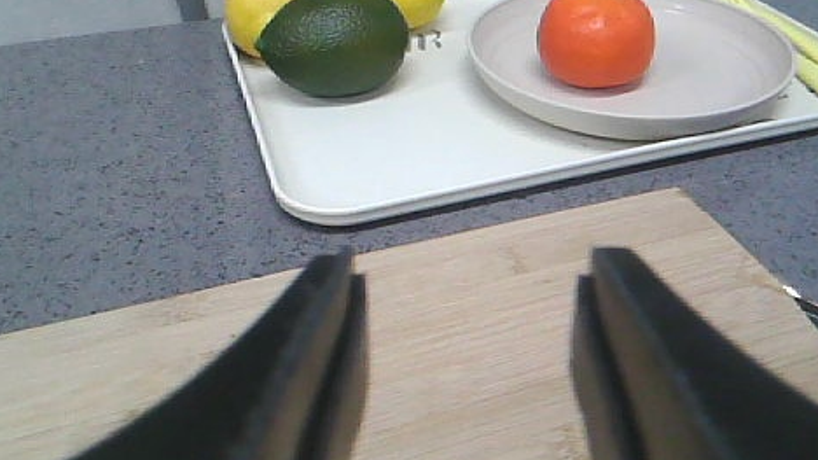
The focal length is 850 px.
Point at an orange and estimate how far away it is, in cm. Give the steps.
Position in the image: (596, 34)
Edges: (537, 35), (656, 35)
Size in the image = 656 − 537 = 119 px
Real size ≈ 6.9 cm
Distance from the camera = focal length × real size / size in the image = 850 × 6.9 / 119 = 49.3 cm
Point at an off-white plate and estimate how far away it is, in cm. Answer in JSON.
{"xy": [720, 69], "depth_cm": 55.6}
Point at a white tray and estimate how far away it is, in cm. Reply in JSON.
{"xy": [429, 142], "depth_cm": 46.7}
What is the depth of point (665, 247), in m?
0.370
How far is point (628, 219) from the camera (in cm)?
38.7
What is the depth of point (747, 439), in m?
0.072
